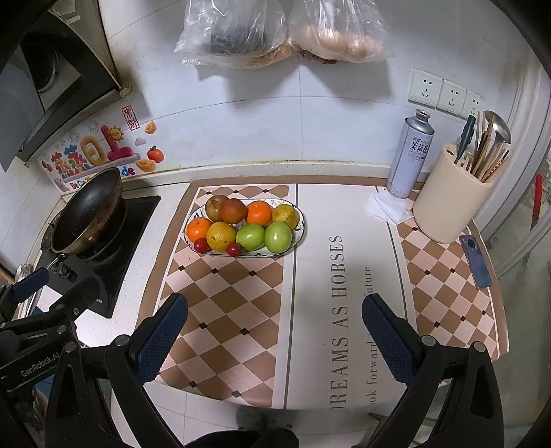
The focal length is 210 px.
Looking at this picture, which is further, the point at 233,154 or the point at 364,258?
the point at 233,154

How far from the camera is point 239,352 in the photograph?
0.336 meters

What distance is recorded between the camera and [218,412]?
2.629ft

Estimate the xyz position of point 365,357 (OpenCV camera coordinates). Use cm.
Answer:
(16.1, 21.8, 30.5)

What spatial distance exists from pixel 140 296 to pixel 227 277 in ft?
0.732

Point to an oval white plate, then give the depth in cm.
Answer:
[299, 234], 44.8 cm

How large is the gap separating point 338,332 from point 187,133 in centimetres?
59.8

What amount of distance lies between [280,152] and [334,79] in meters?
0.251

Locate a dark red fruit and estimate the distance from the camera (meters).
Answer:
(232,211), 0.424 meters

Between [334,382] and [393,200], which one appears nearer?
[334,382]

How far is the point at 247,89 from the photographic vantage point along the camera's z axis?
404 millimetres

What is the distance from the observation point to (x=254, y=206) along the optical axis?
1.505 ft

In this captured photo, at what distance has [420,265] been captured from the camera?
391 millimetres

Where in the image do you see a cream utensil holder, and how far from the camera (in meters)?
(451, 203), 0.335 meters

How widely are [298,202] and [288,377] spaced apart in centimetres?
40.0

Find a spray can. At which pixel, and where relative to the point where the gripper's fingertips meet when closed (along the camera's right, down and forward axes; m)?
[409,153], offset (0.320, -0.228, 0.274)

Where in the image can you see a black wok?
(90, 213)

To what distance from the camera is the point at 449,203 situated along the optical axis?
338mm

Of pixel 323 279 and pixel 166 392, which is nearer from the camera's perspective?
pixel 323 279

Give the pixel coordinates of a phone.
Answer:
(475, 260)

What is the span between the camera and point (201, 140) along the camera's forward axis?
527 mm

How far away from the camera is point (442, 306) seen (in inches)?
12.94

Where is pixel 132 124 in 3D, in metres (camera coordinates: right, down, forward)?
(-0.420, -0.323, 0.465)
